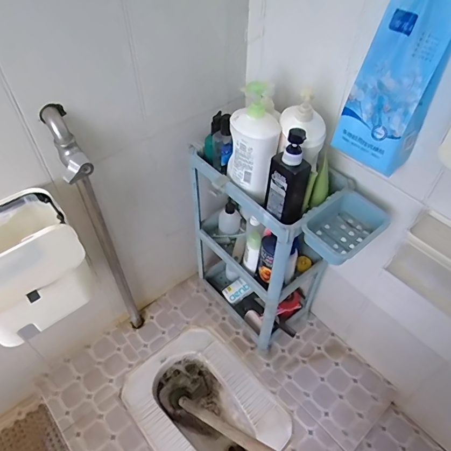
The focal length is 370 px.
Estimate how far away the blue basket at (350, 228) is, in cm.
81.9
